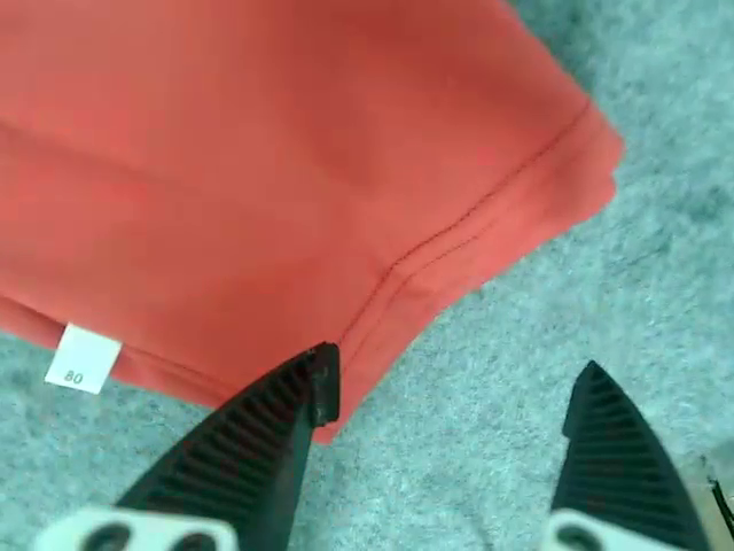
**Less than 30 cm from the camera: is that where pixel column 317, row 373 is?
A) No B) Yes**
B

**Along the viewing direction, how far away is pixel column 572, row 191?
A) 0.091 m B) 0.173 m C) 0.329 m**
B

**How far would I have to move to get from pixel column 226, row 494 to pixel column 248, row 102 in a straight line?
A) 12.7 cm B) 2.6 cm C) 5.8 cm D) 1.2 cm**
A

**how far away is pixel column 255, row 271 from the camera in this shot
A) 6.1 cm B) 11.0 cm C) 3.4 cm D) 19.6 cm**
D

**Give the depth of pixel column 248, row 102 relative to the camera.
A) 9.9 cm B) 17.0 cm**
B

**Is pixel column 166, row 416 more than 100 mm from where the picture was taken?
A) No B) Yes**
B

